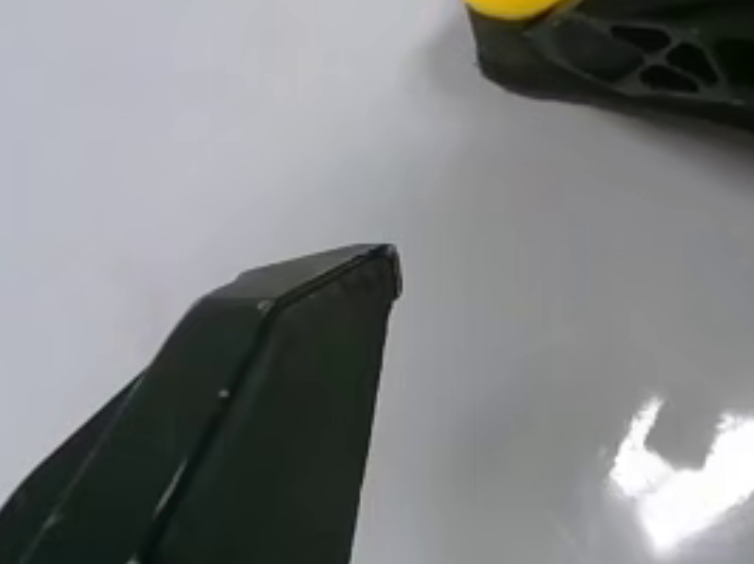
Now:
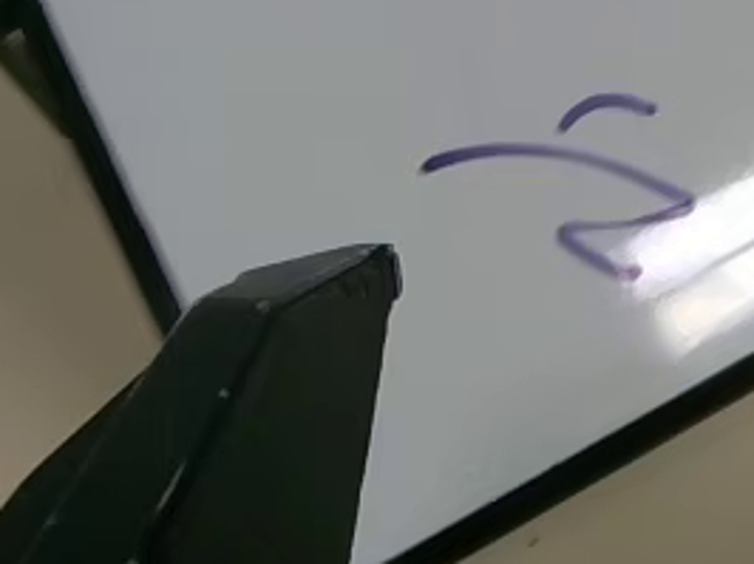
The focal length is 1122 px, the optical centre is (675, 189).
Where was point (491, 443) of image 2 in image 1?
out of view
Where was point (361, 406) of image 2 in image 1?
on the gripper
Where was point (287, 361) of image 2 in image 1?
on the gripper
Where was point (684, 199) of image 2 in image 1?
out of view
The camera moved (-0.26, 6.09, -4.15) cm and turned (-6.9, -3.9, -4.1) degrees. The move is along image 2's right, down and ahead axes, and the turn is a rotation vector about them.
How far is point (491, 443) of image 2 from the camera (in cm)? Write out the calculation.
Match in image 1: out of view, so can't triangulate
Estimated depth ≈ 17.0 cm
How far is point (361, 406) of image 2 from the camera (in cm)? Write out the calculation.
Match in image 1: it moves with the camera, so can't triangulate
Estimated depth ≈ 9.4 cm
